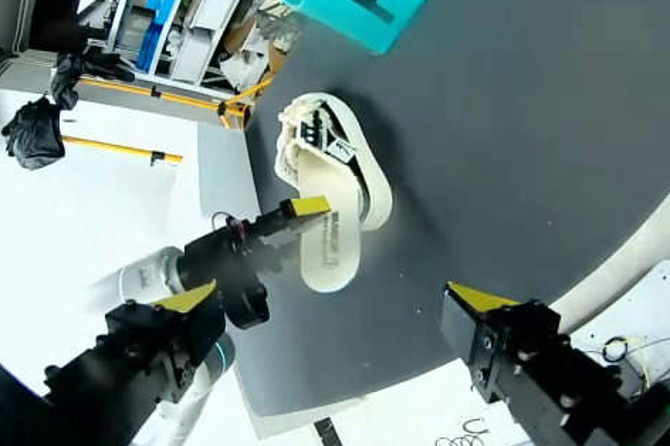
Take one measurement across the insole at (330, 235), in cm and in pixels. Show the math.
Physical span ≈ 15.4 cm
Edges: (326, 162), (333, 290)
Span in pixels = √((333 − 326)² + (290 − 162)²) = 128 px
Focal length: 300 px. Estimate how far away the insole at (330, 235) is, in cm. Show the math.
Distance from the camera = focal length × physical span / span in pixels = 300 × 15.4 / 128 = 36.1 cm
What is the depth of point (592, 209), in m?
0.191
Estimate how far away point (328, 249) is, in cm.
33.5
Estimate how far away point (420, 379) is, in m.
1.047
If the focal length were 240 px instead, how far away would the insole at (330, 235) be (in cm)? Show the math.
Distance from the camera = focal length × physical span / span in pixels = 240 × 15.4 / 128 = 28.9 cm
